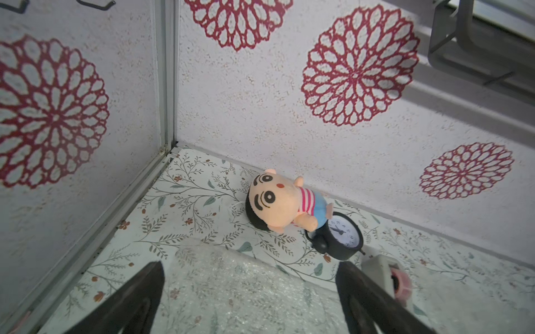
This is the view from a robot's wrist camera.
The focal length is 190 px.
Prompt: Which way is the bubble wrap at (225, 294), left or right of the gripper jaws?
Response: left

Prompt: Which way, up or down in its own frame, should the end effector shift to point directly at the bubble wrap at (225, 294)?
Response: down

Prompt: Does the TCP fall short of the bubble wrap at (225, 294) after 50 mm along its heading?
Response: yes

